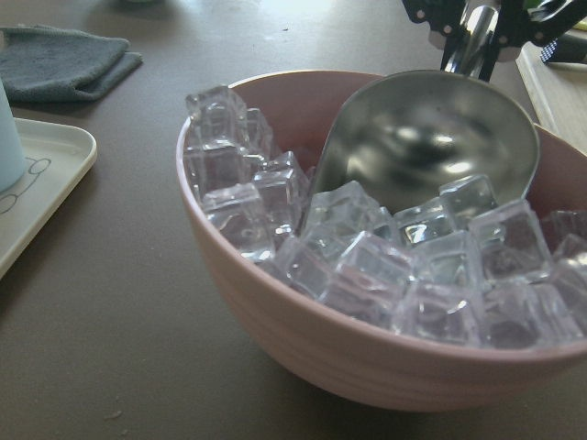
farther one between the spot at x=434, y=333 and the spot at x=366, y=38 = spot at x=366, y=38
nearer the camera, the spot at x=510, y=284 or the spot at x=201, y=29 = spot at x=510, y=284
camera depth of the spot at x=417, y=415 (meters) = 0.21
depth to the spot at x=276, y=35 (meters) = 0.50
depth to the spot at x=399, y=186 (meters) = 0.23
